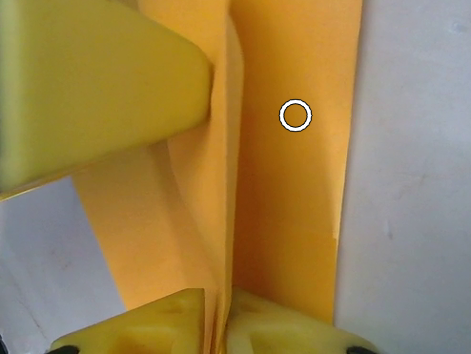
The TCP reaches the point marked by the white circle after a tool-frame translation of 1.7 centimetres to the right, 4.7 centimetres up and 0.9 centimetres forward.
